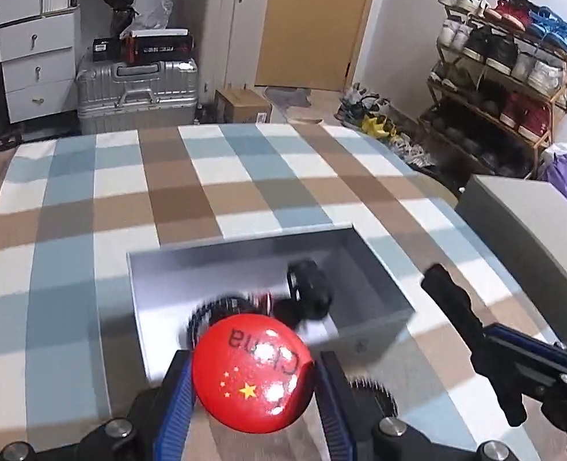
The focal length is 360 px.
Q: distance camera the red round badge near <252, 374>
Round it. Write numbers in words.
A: eleven centimetres
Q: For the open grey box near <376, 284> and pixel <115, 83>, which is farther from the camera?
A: pixel <115, 83>
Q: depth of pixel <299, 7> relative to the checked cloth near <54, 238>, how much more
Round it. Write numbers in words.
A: one hundred sixty centimetres
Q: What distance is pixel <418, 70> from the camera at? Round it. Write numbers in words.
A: one hundred ninety-one centimetres
